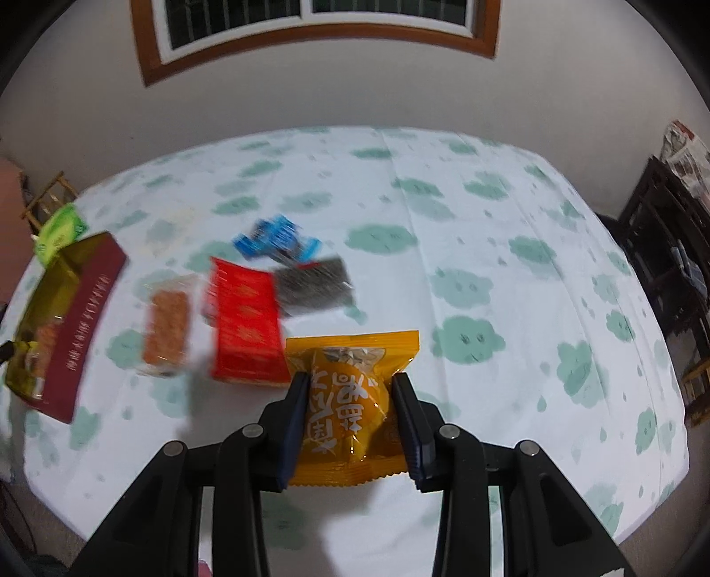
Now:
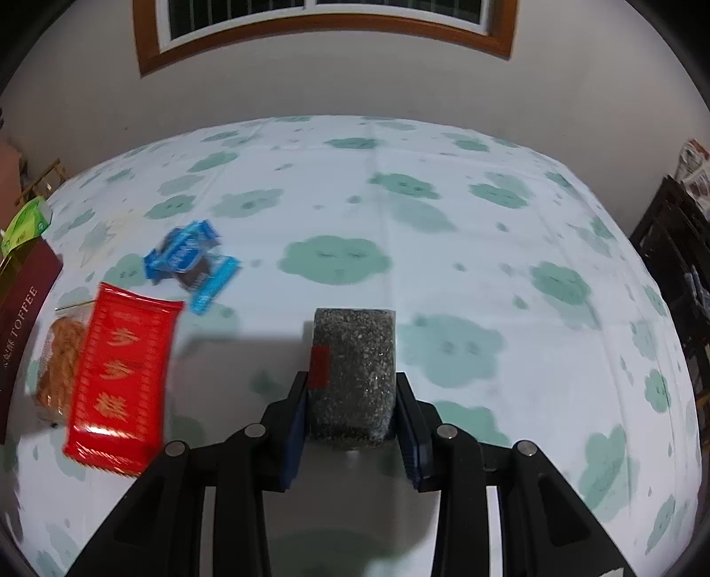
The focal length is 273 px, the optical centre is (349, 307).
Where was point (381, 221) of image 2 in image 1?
[406, 214]
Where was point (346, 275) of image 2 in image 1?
[391, 248]
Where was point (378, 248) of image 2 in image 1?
[407, 231]
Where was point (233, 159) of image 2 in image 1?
[278, 166]
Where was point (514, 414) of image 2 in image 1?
[504, 324]
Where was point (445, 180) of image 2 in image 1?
[445, 181]
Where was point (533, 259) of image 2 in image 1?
[511, 234]
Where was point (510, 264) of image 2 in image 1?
[494, 238]
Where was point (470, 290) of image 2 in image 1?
[468, 254]
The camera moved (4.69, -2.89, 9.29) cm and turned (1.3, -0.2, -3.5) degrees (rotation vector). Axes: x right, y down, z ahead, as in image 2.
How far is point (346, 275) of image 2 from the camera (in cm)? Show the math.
Match in image 1: (391, 248)
Lens distortion: small
With the camera's turn undone = (391, 248) rotated by (-1.3, 0.2, 3.5) degrees = (395, 257)
Parallax in x = 395 - 346 = 49 px
Pixels from centre = 395 - 349 = 46 px
Depth = (focal length * move right - pixels from centre * move ahead) / parallax = (273 * 4.69 - 46 * 9.29) / 49 = (1280.37 - 427.34) / 49 = 853.03 / 49 = 17.4 cm
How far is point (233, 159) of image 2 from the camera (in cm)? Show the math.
Match in image 1: (278, 166)
Lens distortion: too large to triangulate
Depth by eye ≈ 27.6 cm
